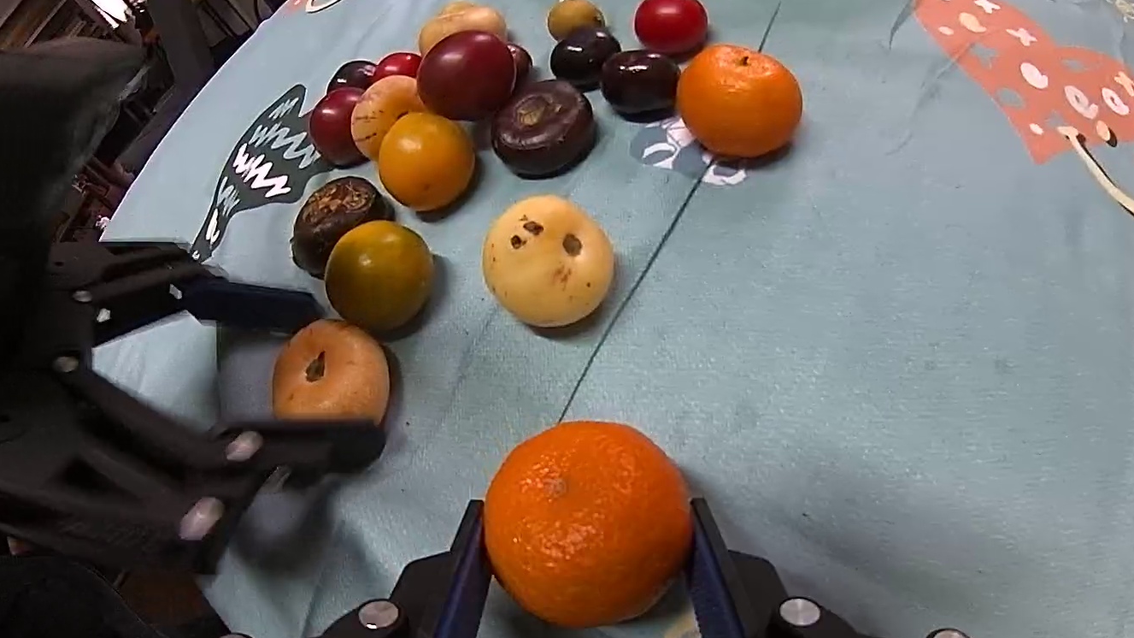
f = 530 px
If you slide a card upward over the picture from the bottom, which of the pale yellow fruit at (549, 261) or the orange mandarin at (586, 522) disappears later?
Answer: the pale yellow fruit
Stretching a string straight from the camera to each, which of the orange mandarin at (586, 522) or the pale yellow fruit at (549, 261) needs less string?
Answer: the orange mandarin
